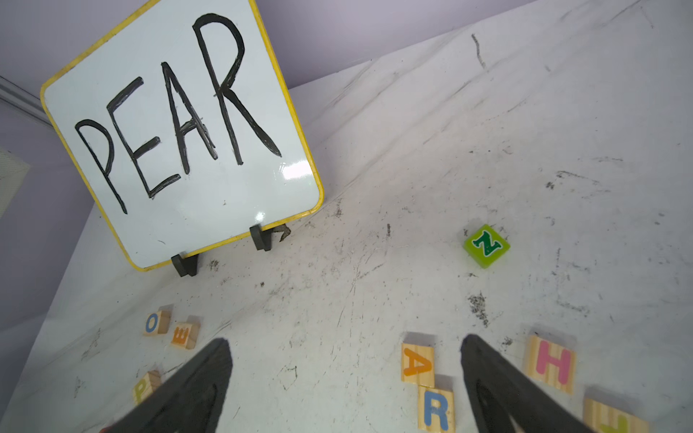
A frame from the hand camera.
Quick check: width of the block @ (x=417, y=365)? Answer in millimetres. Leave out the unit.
29
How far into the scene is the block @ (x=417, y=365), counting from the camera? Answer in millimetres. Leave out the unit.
225
